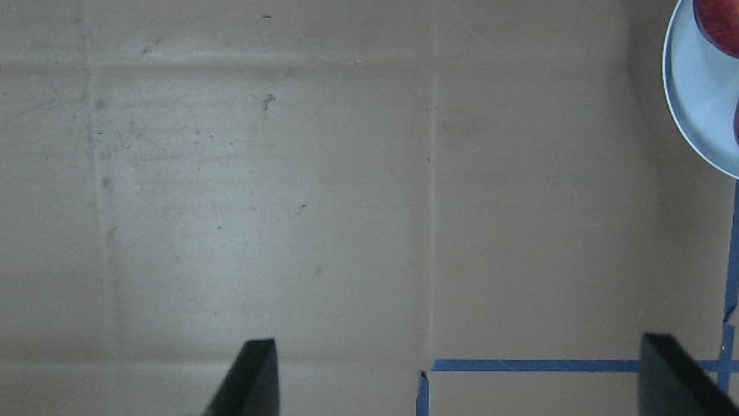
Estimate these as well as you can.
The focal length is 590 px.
1. Relative to the gripper, how far over to the left or right is the plate seen at (x=705, y=79) in cm?
Right by 19.5 cm
2. Am I supposed to move up or down in my camera frame to point at the plate seen at (x=705, y=79)?
Up
3. Distance the end effector must still advance to come level with the plate seen at (x=705, y=79) in cm?
26.5 cm
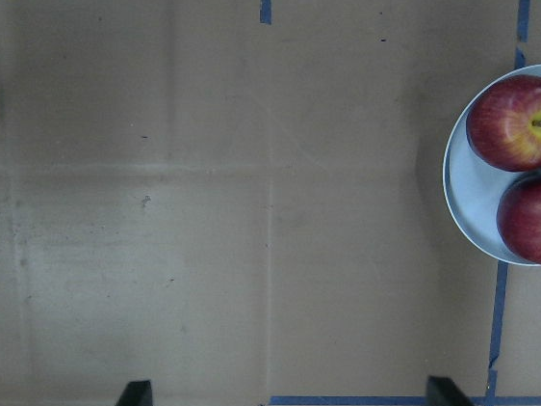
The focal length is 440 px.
4. Relative to the gripper, how far over to the left or right is the plate seen at (x=475, y=184) in cm?
Right by 19.5 cm
5. Am I supposed to move up or down in my camera frame to point at the plate seen at (x=475, y=184)?
Up
6. Distance the end effector must still advance to come level with the plate seen at (x=475, y=184) in cm?
26.5 cm
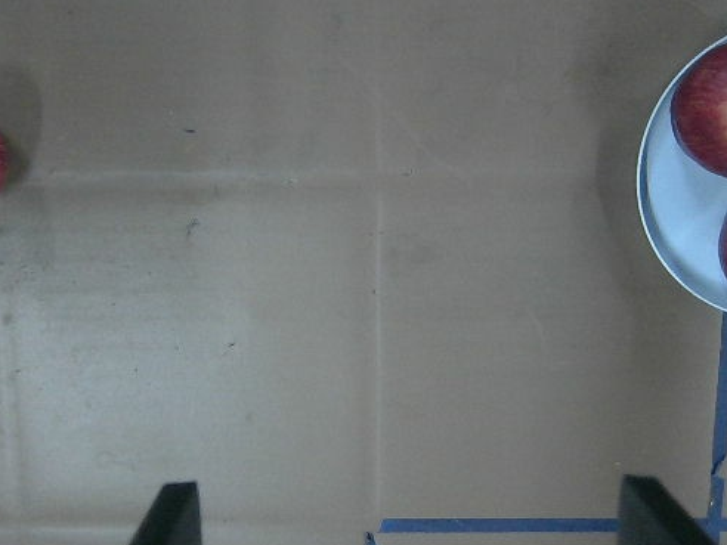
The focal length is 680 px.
7. Relative to the gripper, how far over to the left or right is the plate seen at (x=684, y=200) in cm?
Right by 19.4 cm
8. Am I supposed to move up or down in my camera frame to point at the plate seen at (x=684, y=200)?
Up
9. Distance the end effector must still advance to come level with the plate seen at (x=684, y=200) in cm?
27.4 cm
